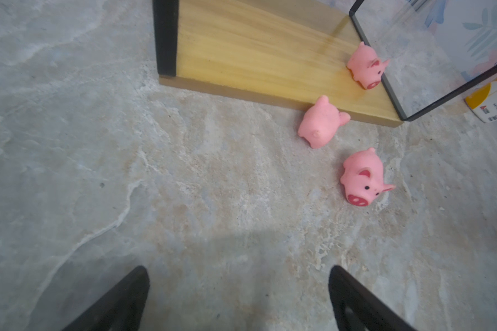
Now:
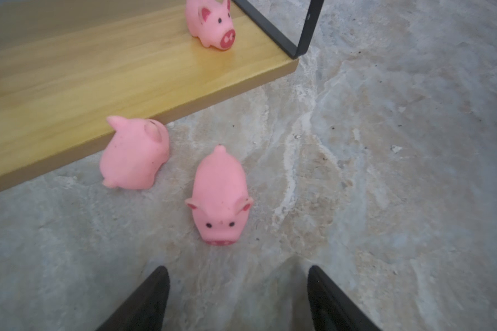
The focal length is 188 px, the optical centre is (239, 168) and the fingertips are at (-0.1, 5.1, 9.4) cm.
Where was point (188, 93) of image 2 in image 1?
[343, 104]
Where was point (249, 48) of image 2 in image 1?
[376, 97]
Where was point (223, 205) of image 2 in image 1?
[379, 182]
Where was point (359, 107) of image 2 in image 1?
[426, 172]
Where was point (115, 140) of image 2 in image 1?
[322, 111]
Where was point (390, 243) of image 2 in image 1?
[431, 255]
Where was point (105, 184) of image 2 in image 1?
[316, 134]
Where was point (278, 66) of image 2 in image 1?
[393, 119]
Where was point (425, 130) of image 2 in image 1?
[457, 207]
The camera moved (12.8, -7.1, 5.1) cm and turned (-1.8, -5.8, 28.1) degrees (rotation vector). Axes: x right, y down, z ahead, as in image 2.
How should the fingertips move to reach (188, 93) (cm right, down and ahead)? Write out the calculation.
Same point in image 1: (343, 104)
Lens distortion: small
Corrected for the turn = (343, 104) rotated by (1.8, 5.8, -28.1) degrees = (322, 45)
Disparity in x = 322 - 188 = 134 px
Pixels from centre = 322 - 239 = 83 px
Depth = (focal length * move right - pixels from centre * move ahead) / disparity = (188 * 12.8 - 83 * 5.1) / 134 = (2406.4 - 423.3) / 134 = 1983.1 / 134 = 14.8 cm
Right of the camera ~ -4.0 cm
Down from the camera ~ -5.5 cm
From the fingertips = (right, down, depth) - fingertips = (-4.0, -5.5, 14.8) - (-0.1, 5.1, 9.4) = (-3.9, -10.6, 5.4) cm
Between the fingers? no
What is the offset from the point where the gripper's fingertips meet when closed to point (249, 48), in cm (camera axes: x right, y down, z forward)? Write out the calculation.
Same point in image 1: (376, 97)
Lens distortion: small
Corrected for the turn = (376, 97) rotated by (1.8, 5.8, -28.1) degrees = (352, 18)
Disparity in x = 352 - 249 = 103 px
Pixels from centre = 352 - 239 = 113 px
Depth = (focal length * move right - pixels from centre * move ahead) / disparity = (188 * 12.8 - 113 * 5.1) / 103 = (2406.4 - 576.3) / 103 = 1830.1 / 103 = 17.8 cm
Right of the camera ~ 1.0 cm
Down from the camera ~ -10.6 cm
From the fingertips = (right, down, depth) - fingertips = (1.0, -10.6, 17.8) - (-0.1, 5.1, 9.4) = (1.1, -15.7, 8.4) cm
Between the fingers? no
